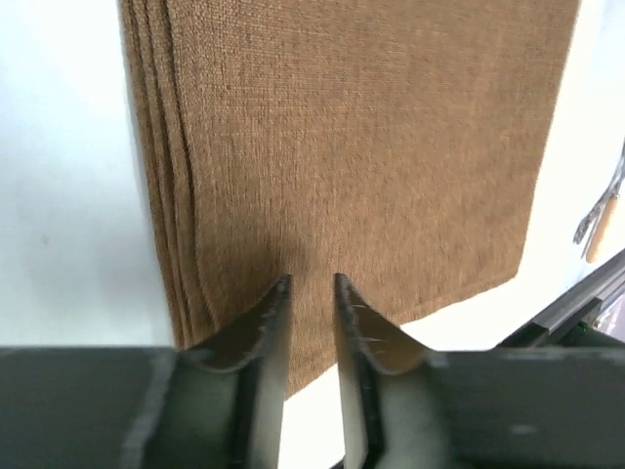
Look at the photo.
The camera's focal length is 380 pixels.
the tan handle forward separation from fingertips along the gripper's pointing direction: 0.18 m.
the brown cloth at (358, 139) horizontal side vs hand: Right.
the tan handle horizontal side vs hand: Right.
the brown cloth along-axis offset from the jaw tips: 0.04 m.
